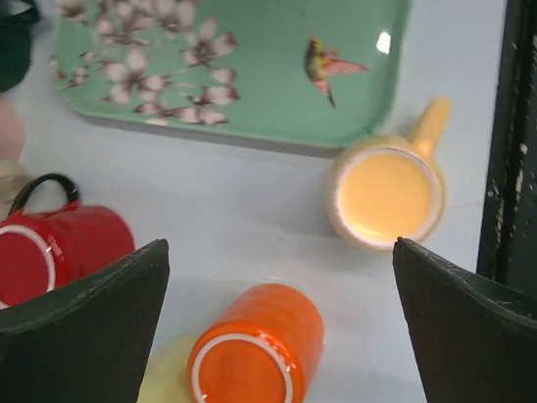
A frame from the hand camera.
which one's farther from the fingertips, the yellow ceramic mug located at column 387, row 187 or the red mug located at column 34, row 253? red mug
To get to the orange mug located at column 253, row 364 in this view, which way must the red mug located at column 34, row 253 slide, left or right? right
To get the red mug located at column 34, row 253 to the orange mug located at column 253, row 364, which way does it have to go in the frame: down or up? down
